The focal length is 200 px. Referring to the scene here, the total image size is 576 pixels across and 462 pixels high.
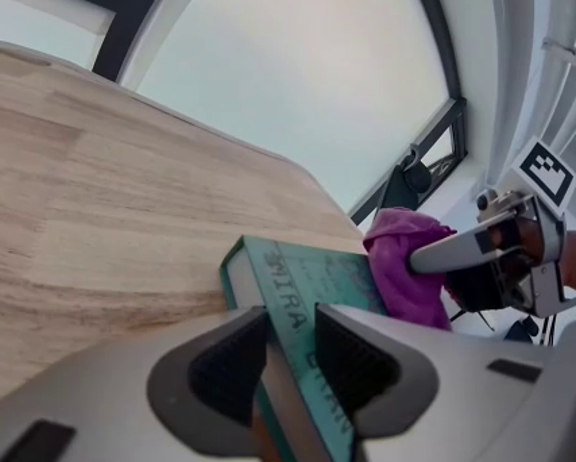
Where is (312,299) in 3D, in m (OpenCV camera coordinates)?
(0.017, 0.047, 0.139)

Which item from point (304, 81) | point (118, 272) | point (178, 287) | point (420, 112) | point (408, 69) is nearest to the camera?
point (118, 272)

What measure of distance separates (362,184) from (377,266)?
1.32 m

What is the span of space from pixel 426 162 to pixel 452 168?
351mm

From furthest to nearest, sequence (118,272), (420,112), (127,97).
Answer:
(420,112)
(127,97)
(118,272)

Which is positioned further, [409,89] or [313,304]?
[409,89]

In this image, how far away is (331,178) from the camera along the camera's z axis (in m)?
1.20

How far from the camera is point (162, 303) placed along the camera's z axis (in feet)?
0.33

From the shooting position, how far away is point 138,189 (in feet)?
0.46

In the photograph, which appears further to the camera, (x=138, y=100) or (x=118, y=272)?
(x=138, y=100)

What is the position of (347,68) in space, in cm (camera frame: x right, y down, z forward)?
(26.0, -68.5, 69.1)

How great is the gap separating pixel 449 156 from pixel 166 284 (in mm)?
2362

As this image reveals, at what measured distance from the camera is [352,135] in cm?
99.8

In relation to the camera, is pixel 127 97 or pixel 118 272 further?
pixel 127 97

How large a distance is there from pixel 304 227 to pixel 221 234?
0.14 meters

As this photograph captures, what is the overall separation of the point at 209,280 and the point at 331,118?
3.164 feet

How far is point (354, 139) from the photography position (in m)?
1.03

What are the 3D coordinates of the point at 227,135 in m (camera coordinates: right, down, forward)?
(-0.119, -0.186, 0.362)

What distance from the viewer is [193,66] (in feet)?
1.64

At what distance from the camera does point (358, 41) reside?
1.977 ft

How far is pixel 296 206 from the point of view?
12.94 inches

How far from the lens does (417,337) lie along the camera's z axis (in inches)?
2.72

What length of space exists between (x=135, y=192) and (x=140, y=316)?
0.10 m
